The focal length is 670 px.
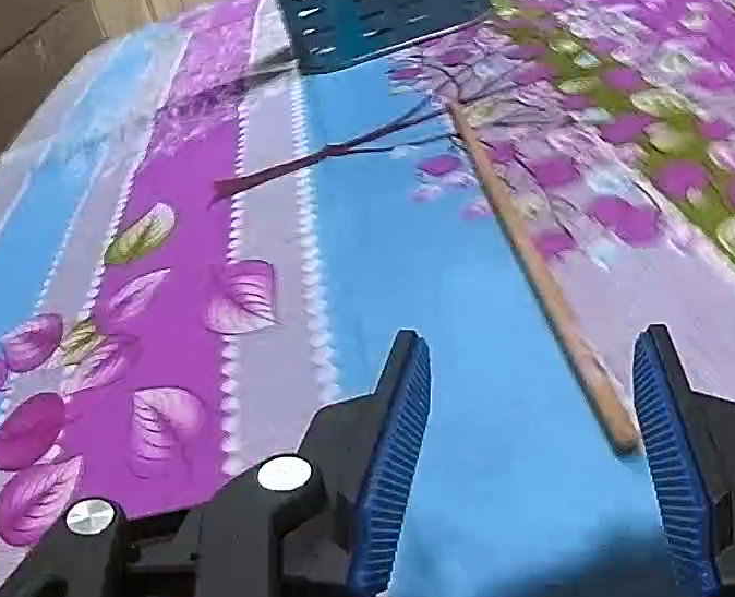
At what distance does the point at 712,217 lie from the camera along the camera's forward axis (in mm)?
217

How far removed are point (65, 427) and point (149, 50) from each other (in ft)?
1.816

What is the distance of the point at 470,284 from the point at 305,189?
12.1 centimetres

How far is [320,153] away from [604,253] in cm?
17.8

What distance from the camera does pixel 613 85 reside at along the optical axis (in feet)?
1.025

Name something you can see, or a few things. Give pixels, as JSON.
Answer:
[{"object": "tablecloth", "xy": [420, 518]}]

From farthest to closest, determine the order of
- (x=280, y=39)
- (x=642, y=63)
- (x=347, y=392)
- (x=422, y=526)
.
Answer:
(x=280, y=39) > (x=642, y=63) > (x=347, y=392) > (x=422, y=526)

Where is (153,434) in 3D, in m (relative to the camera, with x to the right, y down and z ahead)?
(-0.078, 0.050, 0.230)

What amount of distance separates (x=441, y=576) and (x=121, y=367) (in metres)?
0.163

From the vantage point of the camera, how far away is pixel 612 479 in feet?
0.527

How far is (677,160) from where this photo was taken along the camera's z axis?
0.250m

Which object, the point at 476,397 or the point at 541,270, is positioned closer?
the point at 476,397

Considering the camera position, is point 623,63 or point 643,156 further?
point 623,63

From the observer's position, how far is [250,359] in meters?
0.244

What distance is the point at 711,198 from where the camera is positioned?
8.86 inches

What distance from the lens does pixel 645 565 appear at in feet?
0.476

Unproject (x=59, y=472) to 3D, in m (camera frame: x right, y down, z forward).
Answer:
(-0.118, 0.068, 0.229)

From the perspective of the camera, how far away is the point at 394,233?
0.275 meters
